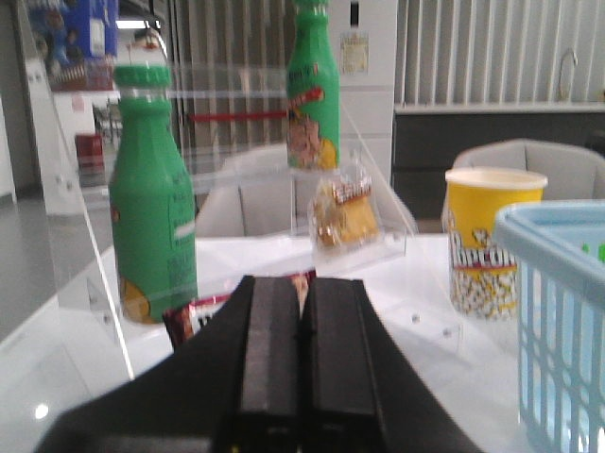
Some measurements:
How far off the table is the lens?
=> 284 mm.
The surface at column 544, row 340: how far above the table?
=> 106 mm.
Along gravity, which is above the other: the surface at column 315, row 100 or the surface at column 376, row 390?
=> The surface at column 315, row 100.
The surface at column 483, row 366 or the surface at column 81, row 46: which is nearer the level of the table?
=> The surface at column 483, row 366.
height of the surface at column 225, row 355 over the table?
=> 241 mm.
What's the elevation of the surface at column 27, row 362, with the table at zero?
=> 0 mm.
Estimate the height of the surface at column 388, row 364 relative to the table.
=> 238 mm.
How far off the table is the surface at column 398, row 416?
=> 238 mm.
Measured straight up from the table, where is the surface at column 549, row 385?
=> 72 mm.
